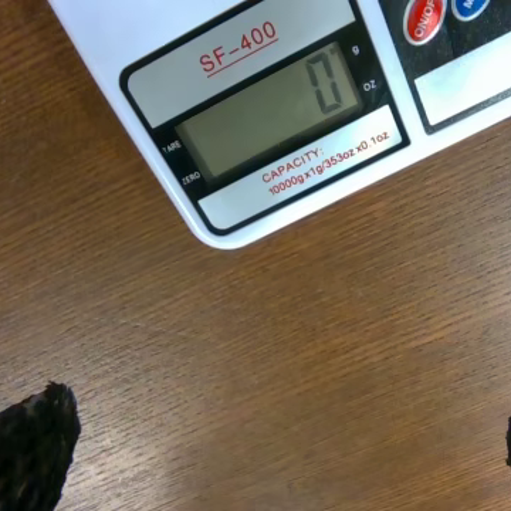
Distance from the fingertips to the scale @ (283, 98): 8.8 centimeters.
